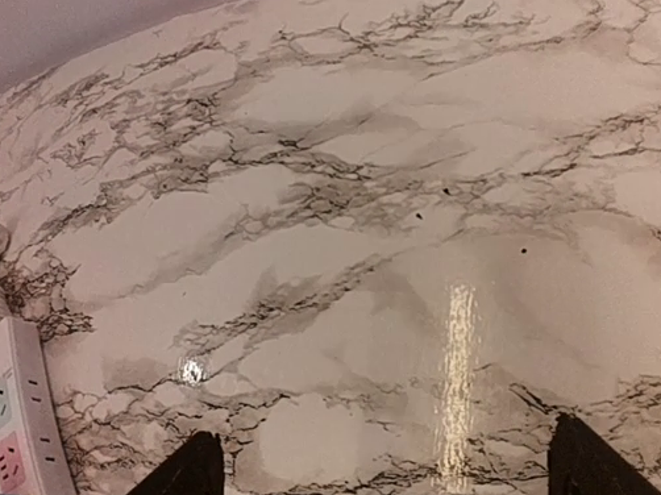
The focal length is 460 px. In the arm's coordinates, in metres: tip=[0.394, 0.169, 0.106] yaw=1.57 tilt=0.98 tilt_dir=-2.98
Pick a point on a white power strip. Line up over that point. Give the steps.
White power strip: pixel (15, 441)
Spot straight below the gripper: (433, 456)
Gap right in the picture ≈ -0.245 m
Gap up in the picture ≈ -0.018 m, ignoring height (the point only appears above the landing spot because of the viewpoint)
Picture right, in the arm's axes = (cos(yaw), sin(yaw)) = (cos(1.57), sin(1.57)) = (0.001, 1.000)
Picture up, in the arm's axes = (-sin(yaw), cos(yaw)) = (-1.000, 0.001)
Move = gap right × picture right + gap up × picture up = -0.245 × (0.001, 1.000) + (-0.018) × (-1.000, 0.001) = (0.018, -0.245) m
Target = tip + move = (0.394, 0.169) + (0.018, -0.245) = (0.412, -0.076) m
Distance to move = √(0.018² + (-0.245)²) = 0.246 m
Lined up before the move (within 0.02 m)? 0.246 ≥ 0.02, so no
